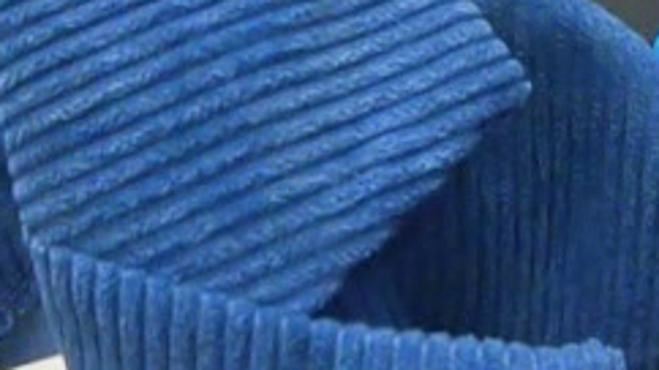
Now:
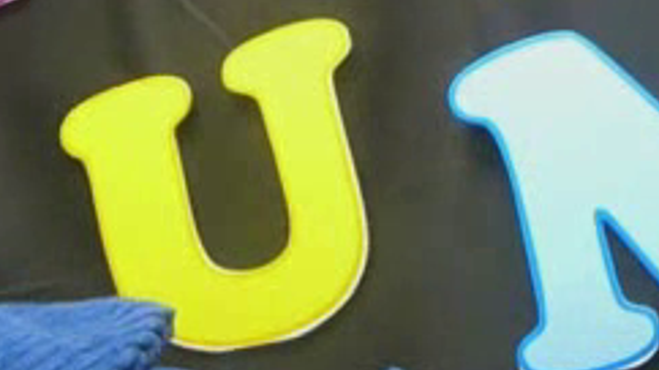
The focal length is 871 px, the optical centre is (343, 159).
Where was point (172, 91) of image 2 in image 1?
out of view
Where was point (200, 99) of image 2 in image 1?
out of view
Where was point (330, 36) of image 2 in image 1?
out of view
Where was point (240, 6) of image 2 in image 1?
out of view
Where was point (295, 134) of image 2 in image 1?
out of view
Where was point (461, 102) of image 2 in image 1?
out of view
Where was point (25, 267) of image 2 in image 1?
out of view
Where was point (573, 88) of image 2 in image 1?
out of view
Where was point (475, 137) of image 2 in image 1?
out of view
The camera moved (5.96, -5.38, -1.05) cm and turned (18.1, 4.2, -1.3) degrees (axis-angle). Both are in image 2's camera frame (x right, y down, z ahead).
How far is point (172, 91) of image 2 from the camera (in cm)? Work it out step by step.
Match in image 1: out of view, so can't triangulate
Depth by eye ≈ 81.9 cm
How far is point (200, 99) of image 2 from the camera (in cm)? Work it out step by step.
Match in image 1: out of view, so can't triangulate
Depth by eye ≈ 80.9 cm
